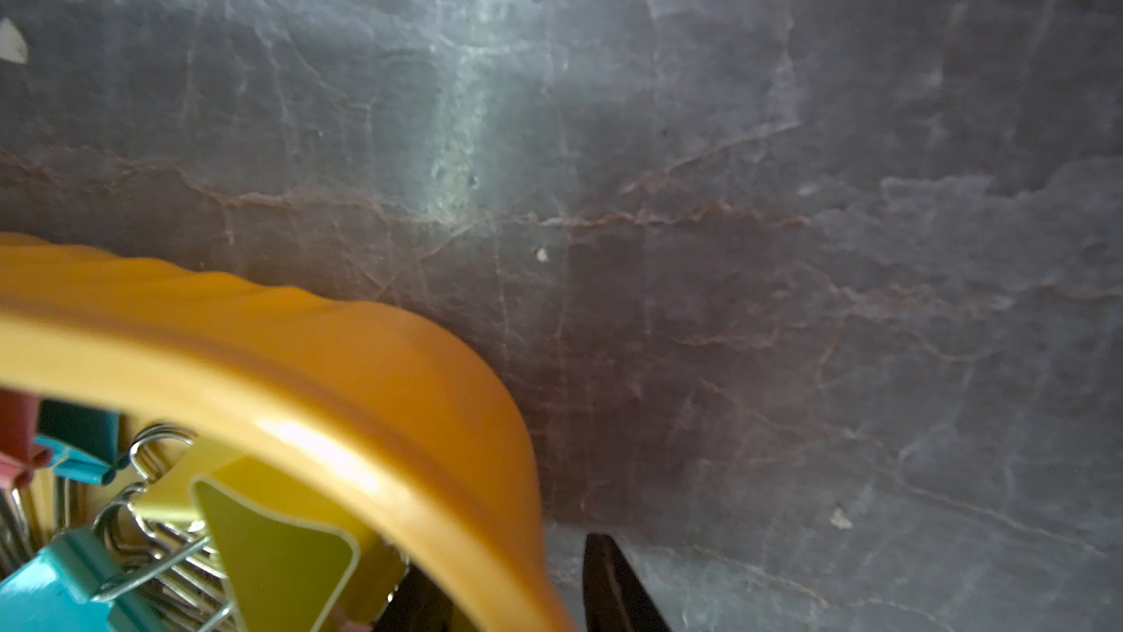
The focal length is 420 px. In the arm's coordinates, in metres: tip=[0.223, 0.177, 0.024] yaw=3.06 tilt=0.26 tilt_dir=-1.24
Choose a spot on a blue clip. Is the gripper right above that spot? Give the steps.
Blue clip: pixel (79, 432)
Spot straight below the gripper: (522, 514)
Offset right in the image ~ -0.107 m
Offset up in the image ~ 0.022 m
Image right, in the arm's axes = (cos(yaw), sin(yaw)) = (cos(3.06), sin(3.06)) = (-0.997, 0.082)
Image up, in the arm's axes = (-sin(yaw), cos(yaw)) = (-0.082, -0.997)
Move = offset right * image right + offset up * image up = -0.107 * (-0.997, 0.082) + 0.022 * (-0.082, -0.997) = (0.105, -0.031) m
Target = tip + move = (0.223, 0.177) + (0.105, -0.031) = (0.328, 0.146) m
Distance to move = sqrt(0.105**2 + (-0.031)**2) = 0.109 m
Lined up (within 0.02 m)? 0.109 >= 0.02, so no
